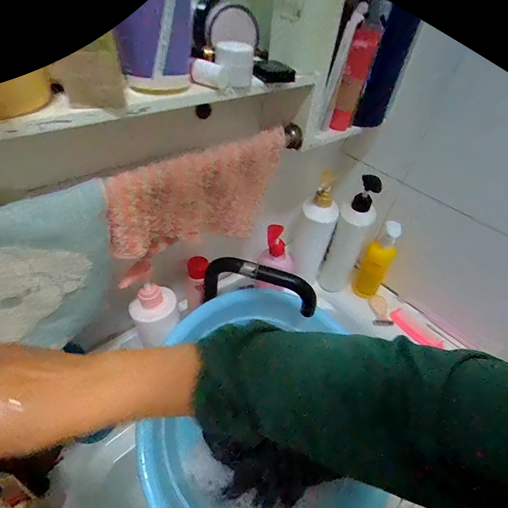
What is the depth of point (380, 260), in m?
0.627
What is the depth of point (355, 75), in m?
0.409
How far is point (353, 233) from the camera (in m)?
0.619
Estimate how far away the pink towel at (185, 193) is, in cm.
37.0
